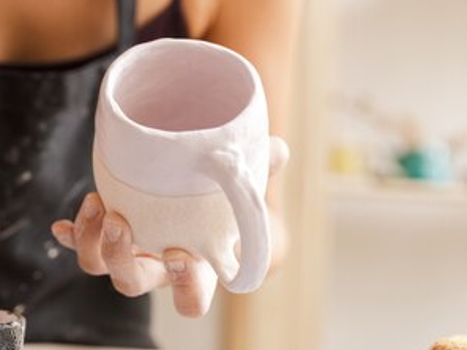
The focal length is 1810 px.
Depth of the white ceramic mug from the viewer? In millimeters, please.
Answer:
834 millimetres.
Camera-to-spot at (166,52) range? In millimeters, please.
Answer:
913 millimetres.
Guess how far the spot at (161,67) is from the lens. In millimeters, please.
Answer:
918 millimetres.
Who's farther from the camera here, the spot at (198,107) or the spot at (21,76)?
Answer:
The spot at (21,76).
